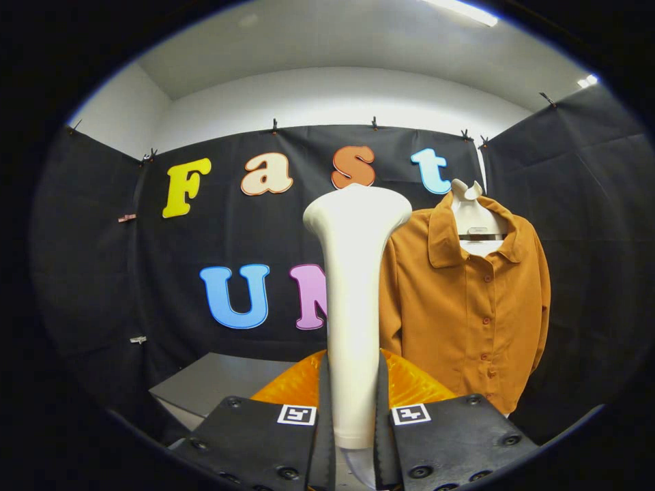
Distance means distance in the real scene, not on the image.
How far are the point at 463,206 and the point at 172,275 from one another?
45.46 inches

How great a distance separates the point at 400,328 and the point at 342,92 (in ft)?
4.927

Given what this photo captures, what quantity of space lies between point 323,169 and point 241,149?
1.439 feet

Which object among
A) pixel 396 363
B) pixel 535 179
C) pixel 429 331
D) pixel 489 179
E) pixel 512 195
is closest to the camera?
pixel 396 363

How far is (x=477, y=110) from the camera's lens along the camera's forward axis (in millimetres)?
1137

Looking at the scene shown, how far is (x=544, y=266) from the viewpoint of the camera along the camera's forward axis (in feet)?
1.131

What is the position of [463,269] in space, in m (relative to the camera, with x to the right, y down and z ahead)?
(0.255, 0.049, 0.362)

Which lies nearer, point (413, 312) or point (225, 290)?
point (413, 312)

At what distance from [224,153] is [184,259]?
609 mm

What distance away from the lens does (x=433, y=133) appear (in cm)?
108.7

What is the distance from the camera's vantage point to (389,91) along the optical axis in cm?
112.9

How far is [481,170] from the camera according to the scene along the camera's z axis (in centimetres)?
108.9

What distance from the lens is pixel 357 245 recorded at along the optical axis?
0.136m

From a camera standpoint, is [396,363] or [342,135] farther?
[342,135]

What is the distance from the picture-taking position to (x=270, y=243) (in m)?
0.933

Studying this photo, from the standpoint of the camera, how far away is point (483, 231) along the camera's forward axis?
37.9 centimetres

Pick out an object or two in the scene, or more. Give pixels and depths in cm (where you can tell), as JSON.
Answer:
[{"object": "booth wall", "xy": [119, 273]}, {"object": "pale form", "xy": [473, 218], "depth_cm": 39.6}, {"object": "grey box", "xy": [214, 385], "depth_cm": 37.8}, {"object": "shirt", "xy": [471, 307], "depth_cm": 34.7}, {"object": "steamer", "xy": [354, 293], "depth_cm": 12.3}]

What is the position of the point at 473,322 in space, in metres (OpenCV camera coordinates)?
(0.279, 0.170, 0.340)
